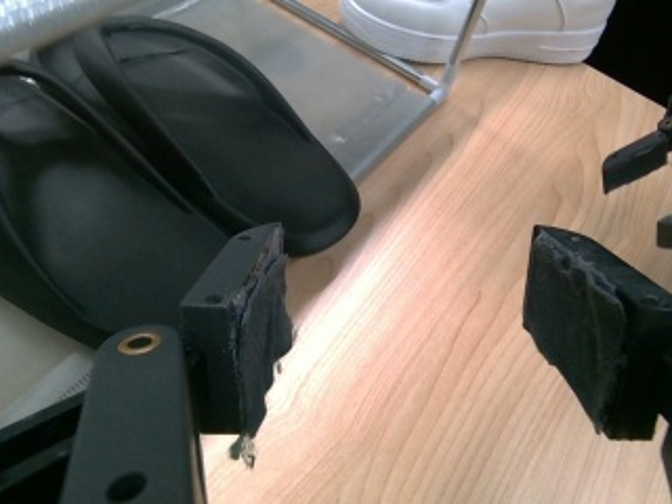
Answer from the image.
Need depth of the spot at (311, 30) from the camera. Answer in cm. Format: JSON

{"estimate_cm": 43}

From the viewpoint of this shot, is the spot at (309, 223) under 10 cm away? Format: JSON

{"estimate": false}

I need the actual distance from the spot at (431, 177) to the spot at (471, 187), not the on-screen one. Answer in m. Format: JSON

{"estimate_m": 0.03}

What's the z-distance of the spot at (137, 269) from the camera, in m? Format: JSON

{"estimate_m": 0.24}

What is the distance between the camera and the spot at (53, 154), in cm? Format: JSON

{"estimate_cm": 28}

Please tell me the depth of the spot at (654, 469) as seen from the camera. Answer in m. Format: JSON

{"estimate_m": 0.26}

